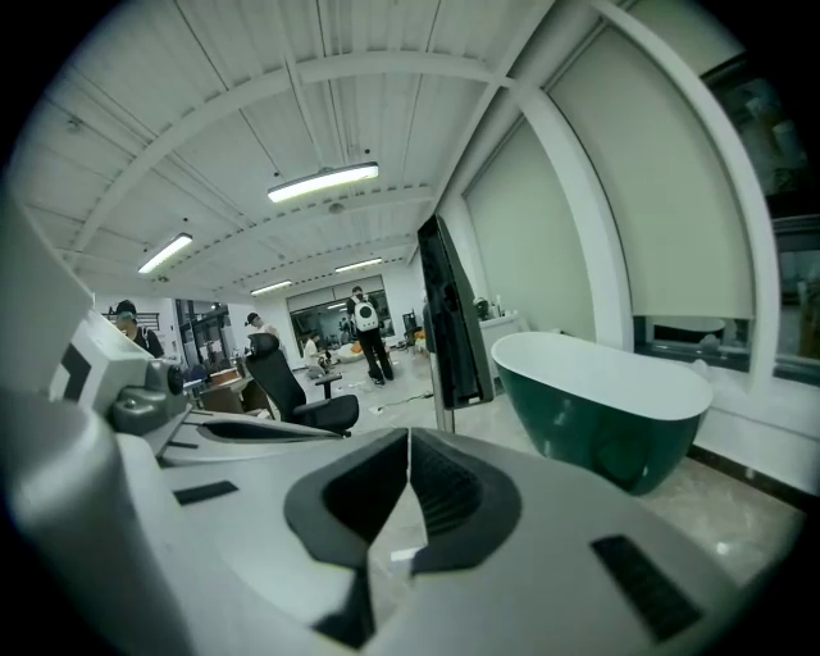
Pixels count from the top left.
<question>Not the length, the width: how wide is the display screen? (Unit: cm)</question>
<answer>around 5.0 cm</answer>
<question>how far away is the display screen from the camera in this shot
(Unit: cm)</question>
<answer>around 21.0 cm</answer>
